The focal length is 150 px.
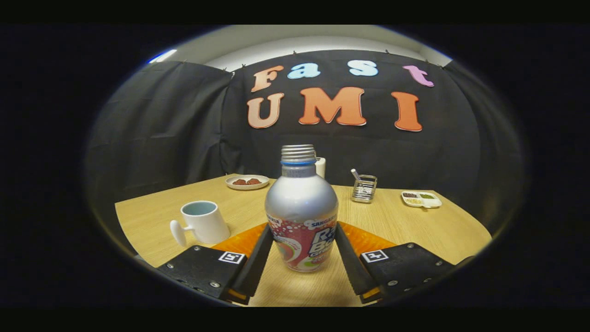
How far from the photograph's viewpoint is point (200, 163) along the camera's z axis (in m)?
0.842

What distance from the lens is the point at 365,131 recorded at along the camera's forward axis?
720 mm

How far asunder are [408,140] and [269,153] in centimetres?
84.0

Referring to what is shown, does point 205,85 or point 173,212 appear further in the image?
point 205,85

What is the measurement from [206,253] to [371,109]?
34.61 inches

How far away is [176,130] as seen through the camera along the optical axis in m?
0.670

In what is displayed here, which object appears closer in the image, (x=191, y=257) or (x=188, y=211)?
(x=191, y=257)

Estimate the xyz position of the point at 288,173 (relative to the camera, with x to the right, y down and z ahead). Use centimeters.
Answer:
(-0.8, 0.1, 11.5)

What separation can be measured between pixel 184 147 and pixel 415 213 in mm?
1230

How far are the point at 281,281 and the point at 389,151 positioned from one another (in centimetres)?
79.8

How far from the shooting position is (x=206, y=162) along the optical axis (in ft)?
2.868

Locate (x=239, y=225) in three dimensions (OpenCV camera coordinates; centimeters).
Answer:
(-15.5, 16.0, 34.9)

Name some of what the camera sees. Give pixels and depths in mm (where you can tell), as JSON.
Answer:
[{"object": "wire holder", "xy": [364, 188]}, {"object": "white container", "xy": [321, 167], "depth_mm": 524}, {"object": "divided snack tray", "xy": [421, 198], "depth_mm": 480}, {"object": "white cup", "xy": [203, 222], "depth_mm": 227}, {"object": "orange coaster", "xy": [239, 242], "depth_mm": 102}, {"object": "bottle", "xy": [302, 214], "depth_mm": 103}]

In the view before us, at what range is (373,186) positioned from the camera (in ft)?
1.746

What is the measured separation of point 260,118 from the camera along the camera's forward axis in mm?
916

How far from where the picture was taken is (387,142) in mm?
690

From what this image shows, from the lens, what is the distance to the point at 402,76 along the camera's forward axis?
54.8 centimetres

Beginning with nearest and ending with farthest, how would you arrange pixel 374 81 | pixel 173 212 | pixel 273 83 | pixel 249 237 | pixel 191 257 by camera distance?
pixel 191 257 < pixel 249 237 < pixel 173 212 < pixel 374 81 < pixel 273 83
